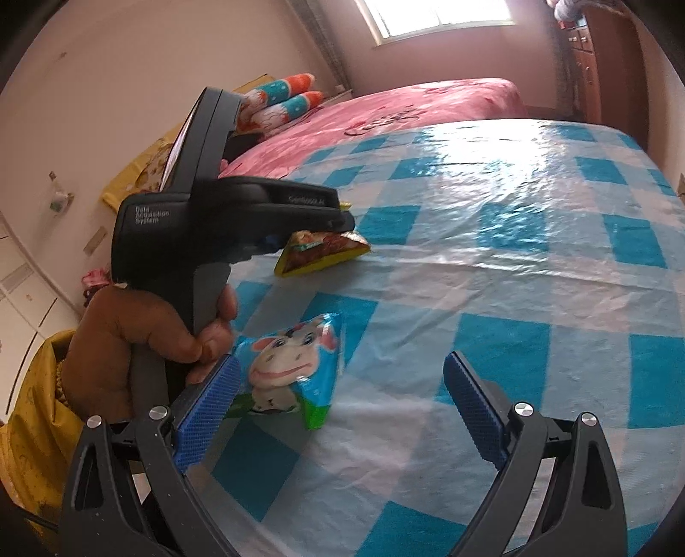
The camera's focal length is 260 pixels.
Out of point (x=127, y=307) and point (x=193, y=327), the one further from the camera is point (x=193, y=327).
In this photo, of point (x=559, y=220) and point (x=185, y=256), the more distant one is point (x=559, y=220).
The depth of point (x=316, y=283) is 22 centimeters.
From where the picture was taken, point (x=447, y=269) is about 17 centimeters away.
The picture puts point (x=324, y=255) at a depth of 21 centimeters.
